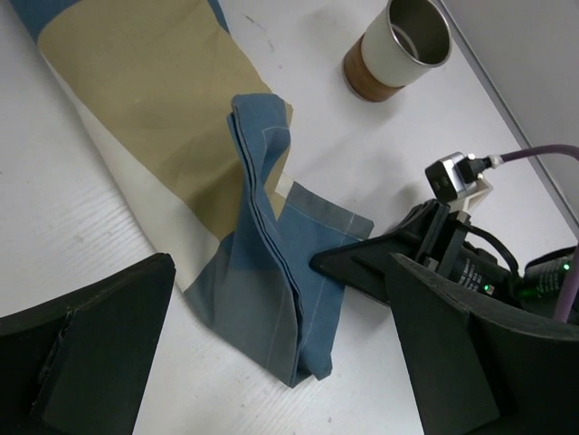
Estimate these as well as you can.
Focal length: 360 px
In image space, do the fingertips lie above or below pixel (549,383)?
above
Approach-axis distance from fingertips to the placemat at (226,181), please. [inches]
4.7
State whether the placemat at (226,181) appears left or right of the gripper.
left
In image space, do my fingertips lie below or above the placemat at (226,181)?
below
